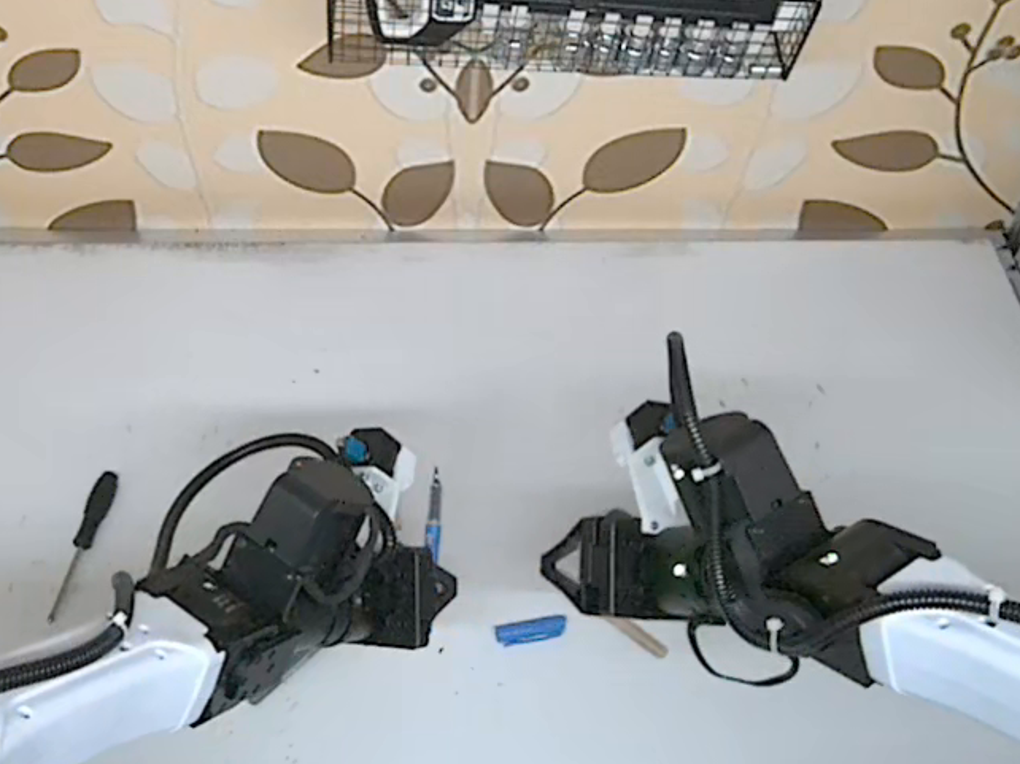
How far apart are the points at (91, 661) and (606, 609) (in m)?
0.352
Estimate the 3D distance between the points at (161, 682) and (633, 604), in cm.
33.5
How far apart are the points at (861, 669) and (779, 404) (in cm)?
50.2
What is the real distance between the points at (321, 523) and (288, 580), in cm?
3.8
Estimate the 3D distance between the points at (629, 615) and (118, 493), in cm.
48.4
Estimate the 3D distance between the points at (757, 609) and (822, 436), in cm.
46.6
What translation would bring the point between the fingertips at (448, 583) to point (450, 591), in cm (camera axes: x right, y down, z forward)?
0.1, 0.3, -1.4
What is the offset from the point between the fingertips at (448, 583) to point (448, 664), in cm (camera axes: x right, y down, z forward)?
0.3, 7.6, 5.9
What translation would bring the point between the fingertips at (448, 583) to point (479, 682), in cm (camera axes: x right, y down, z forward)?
2.6, 8.9, 5.5
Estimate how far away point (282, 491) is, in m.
0.682
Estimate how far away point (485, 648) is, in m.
0.937
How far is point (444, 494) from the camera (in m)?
0.874
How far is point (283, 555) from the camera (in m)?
0.683
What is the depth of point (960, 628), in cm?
56.0
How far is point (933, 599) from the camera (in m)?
0.587
